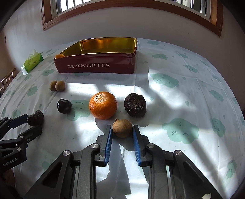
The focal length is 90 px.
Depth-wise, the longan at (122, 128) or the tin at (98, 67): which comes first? the longan
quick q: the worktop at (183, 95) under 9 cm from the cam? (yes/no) no
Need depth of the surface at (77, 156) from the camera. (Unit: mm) roughly 65 mm
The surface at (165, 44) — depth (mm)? roughly 382 mm
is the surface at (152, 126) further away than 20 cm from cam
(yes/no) no
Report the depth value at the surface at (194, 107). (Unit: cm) roughly 15.0 cm
